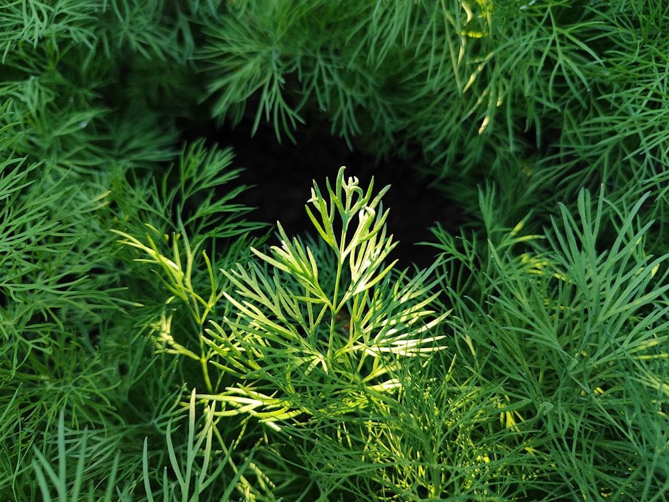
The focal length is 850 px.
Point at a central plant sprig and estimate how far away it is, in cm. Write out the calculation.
Position in the image: (311, 310)
Edges: (237, 412), (387, 187)
Apparent size = √((387 - 237)² + (412 - 187)²) = 270 px
Real size ≈ 12.0 cm
Depth = focal length × real size / apparent size = 850 × 12.0 / 270 = 37.8 cm
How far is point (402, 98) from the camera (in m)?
0.537
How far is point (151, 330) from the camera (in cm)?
42.2
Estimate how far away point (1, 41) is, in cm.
47.3
